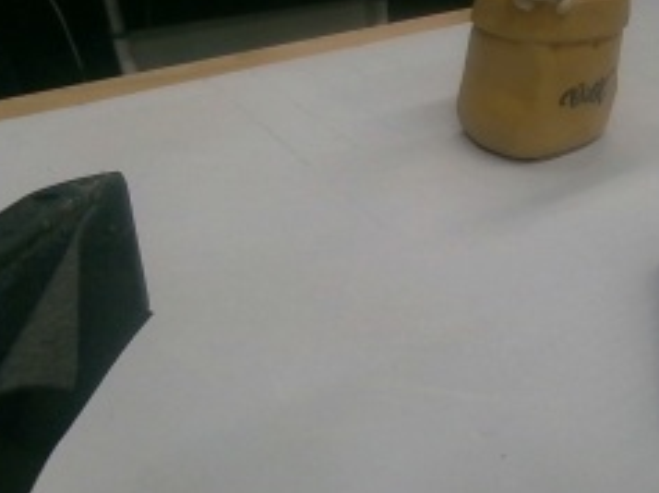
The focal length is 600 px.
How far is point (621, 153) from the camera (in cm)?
31.5
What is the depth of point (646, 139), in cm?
32.8
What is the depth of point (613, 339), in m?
0.203
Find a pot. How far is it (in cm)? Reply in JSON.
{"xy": [544, 67], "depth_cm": 27.9}
